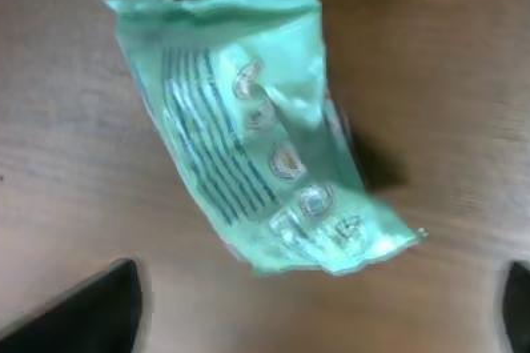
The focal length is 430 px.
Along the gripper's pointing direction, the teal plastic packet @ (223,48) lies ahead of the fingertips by 4 centimeters.
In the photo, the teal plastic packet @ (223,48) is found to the left of the gripper.
